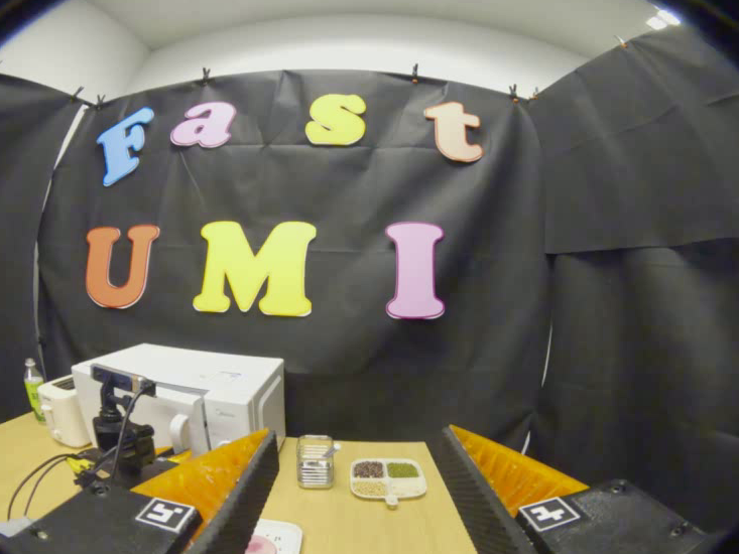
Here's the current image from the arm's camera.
3D distance between the point at (344, 272) and the point at (471, 414) - 640 mm
the point at (233, 92) camera distance - 955 mm
closest to lens, the point at (349, 482) or the point at (344, 272) - The point at (349, 482)
the point at (233, 92) → the point at (614, 410) length - 1654 mm
measured depth of the point at (528, 339) - 919 mm
depth at the point at (614, 410) - 575 mm
the point at (94, 260) depth - 814 mm
